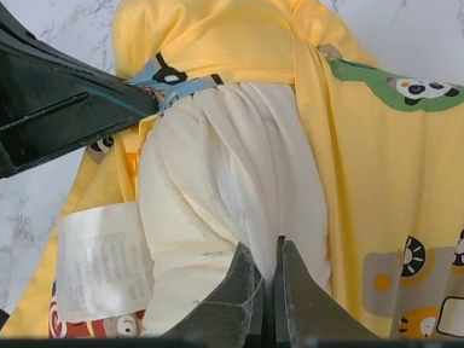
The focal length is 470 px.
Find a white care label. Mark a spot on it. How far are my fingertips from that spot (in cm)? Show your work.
Where the fingertips would meet: pixel (272, 251), depth ≈ 14.9 cm
White care label: pixel (104, 280), depth ≈ 20.8 cm
Ahead = object depth − fingertip depth = 20.8 − 14.9 = 5.9 cm
Right of the fingertips ≈ -7.5 cm
Down from the fingertips ≈ 2.2 cm
Straight-line distance = √(ahead² + right² + down²) = √(5.9² + (-7.5)² + 2.2²) = 9.8 cm
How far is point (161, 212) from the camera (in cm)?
17.4
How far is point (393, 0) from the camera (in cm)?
46.0
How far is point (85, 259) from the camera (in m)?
0.213
